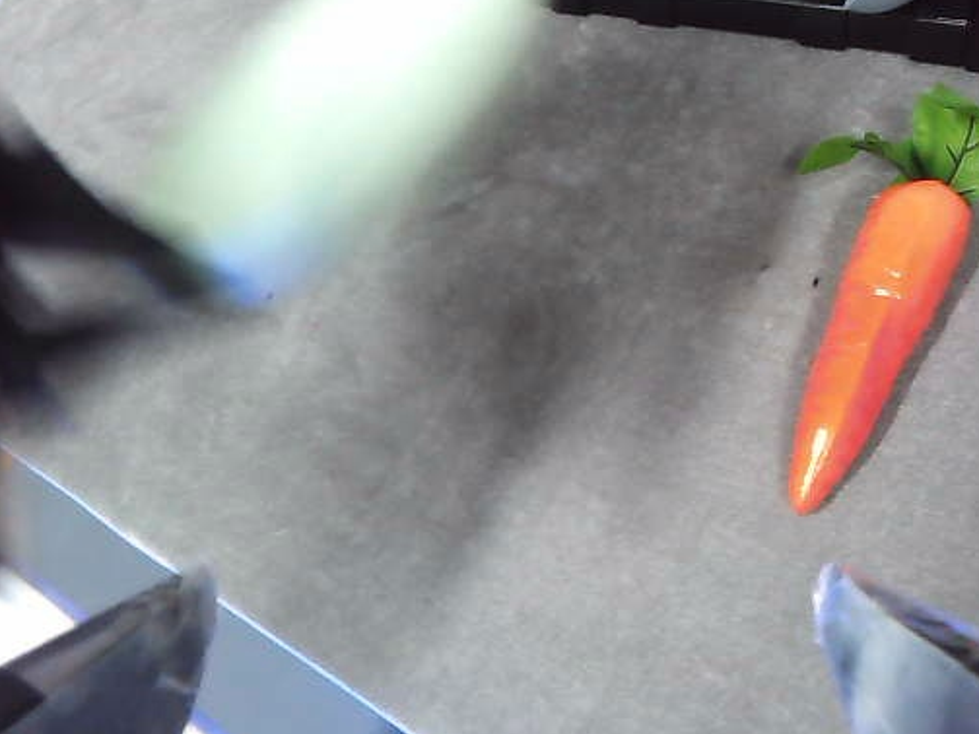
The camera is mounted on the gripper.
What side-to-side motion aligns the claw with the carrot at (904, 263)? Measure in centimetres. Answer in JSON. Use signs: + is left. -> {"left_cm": -14.6}
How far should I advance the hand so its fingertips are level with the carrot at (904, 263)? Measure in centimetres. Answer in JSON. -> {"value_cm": 22.0}
